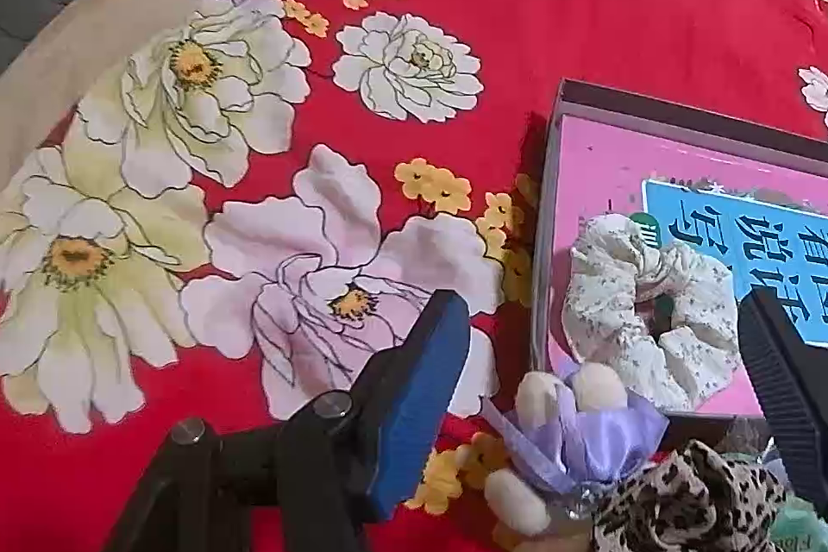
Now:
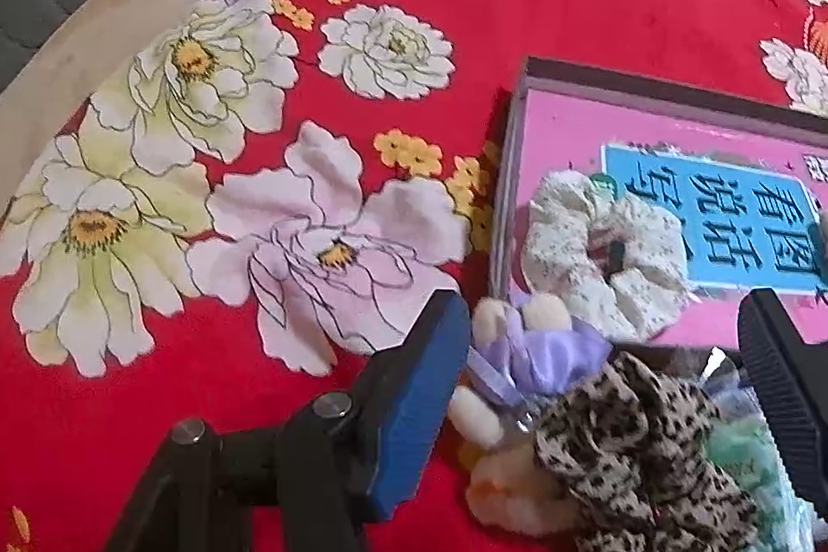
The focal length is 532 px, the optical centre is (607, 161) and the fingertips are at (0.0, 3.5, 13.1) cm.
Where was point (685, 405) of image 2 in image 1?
[756, 494]
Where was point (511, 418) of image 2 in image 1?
[561, 505]
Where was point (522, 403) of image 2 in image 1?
[574, 491]
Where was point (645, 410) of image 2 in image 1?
[715, 501]
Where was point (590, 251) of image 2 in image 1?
[636, 305]
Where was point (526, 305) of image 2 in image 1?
[576, 377]
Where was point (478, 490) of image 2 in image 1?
out of view
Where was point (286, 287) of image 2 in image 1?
[295, 342]
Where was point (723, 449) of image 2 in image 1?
[779, 526]
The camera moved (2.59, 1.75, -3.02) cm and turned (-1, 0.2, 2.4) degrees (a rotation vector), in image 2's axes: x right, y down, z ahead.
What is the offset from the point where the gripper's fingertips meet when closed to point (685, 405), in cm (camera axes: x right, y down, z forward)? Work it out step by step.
Match in image 1: (756, 494)
Lens distortion: too large to triangulate
Depth ≈ 18.4 cm
Right of the camera ≈ 2.9 cm
Down from the camera ≈ 9.2 cm
From the fingertips = (right, down, depth) − fingertips = (2.9, 9.2, 18.4) − (0.0, 3.5, 13.1) = (2.9, 5.7, 5.3) cm
If I closed now, would that point be between the fingertips? no
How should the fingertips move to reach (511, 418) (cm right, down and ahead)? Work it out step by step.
Match in image 1: (561, 505)
Lens distortion: too large to triangulate
Depth ≈ 19.2 cm
Right of the camera ≈ -3.8 cm
Down from the camera ≈ 10.3 cm
From the fingertips = (right, down, depth) − fingertips = (-3.8, 10.3, 19.2) − (0.0, 3.5, 13.1) = (-3.8, 6.8, 6.1) cm
If I closed now, would that point be between the fingertips? no
